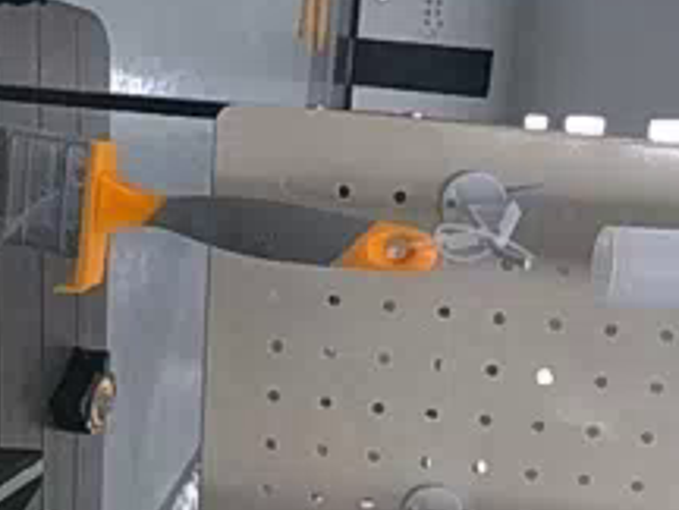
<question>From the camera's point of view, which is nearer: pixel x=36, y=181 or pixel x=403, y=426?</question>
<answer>Pixel x=36, y=181.</answer>
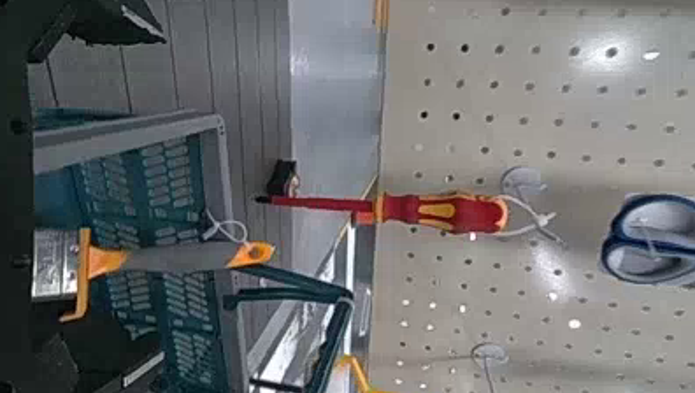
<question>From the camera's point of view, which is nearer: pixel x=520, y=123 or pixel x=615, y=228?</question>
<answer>Pixel x=615, y=228.</answer>
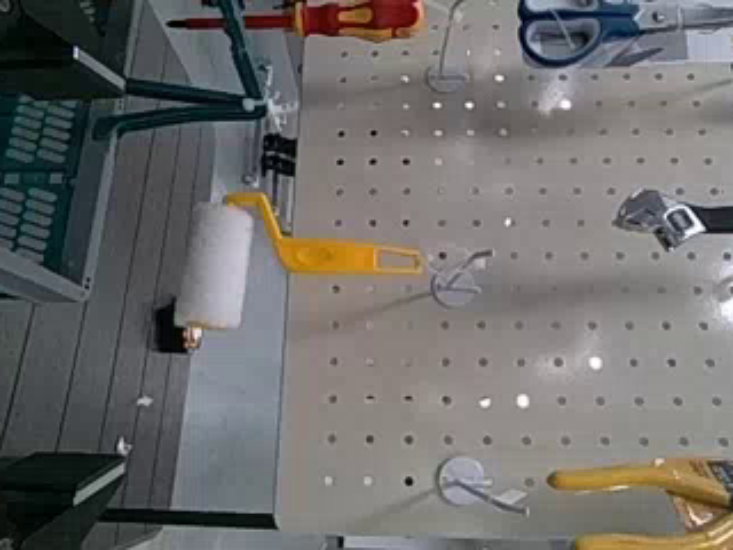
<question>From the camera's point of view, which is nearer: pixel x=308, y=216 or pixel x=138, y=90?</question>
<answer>Pixel x=138, y=90.</answer>
